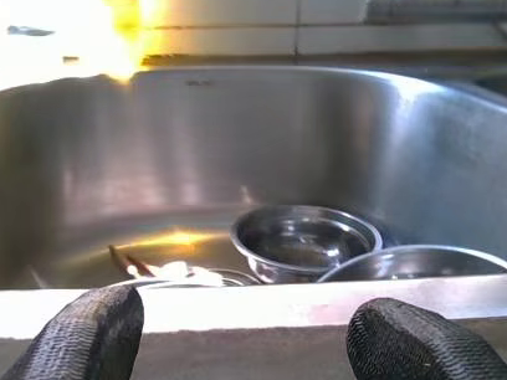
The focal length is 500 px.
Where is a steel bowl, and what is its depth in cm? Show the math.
Location: (416, 261)
Edges: (341, 264), (500, 258)
Apparent size = sqrt((500 - 341)^2 + (264 - 258)^2) = 159 px
True size ≈ 12.0 cm
Depth = focal length * true size / apparent size = 500 * 12.0 / 159 = 37.7 cm
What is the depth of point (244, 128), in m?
0.596
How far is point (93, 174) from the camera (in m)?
0.577
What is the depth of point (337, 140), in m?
0.578
